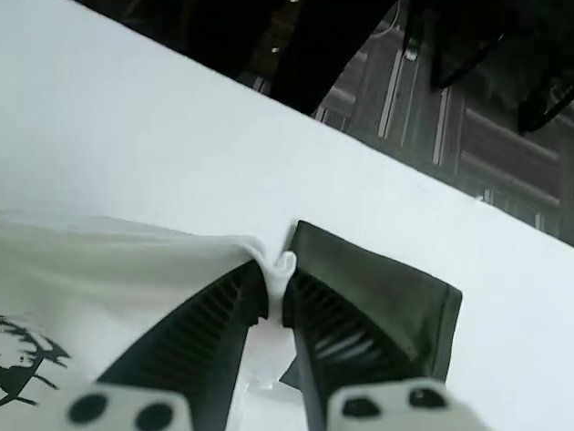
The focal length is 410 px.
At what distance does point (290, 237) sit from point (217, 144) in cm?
12.8

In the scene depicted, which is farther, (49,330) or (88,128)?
(88,128)

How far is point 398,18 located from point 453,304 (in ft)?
6.196

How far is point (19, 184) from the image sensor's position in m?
0.367

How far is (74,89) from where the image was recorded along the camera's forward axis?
0.419 m

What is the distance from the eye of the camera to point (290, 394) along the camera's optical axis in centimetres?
36.1

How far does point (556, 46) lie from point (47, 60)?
6.601 feet

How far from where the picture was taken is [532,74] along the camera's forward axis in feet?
6.887

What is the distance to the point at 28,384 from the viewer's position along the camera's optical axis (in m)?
0.266

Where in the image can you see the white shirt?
(87, 271)

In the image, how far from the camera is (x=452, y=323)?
40.7 cm

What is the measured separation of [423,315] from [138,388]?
0.367 meters

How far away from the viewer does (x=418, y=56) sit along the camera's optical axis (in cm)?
188.1

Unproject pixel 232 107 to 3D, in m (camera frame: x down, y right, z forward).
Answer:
(-0.123, -0.062, 0.470)

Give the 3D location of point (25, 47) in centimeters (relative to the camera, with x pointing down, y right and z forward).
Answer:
(-17.0, -26.5, 42.1)

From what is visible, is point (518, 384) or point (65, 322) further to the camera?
point (518, 384)

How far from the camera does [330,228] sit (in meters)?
0.443

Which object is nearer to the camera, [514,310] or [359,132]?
[514,310]
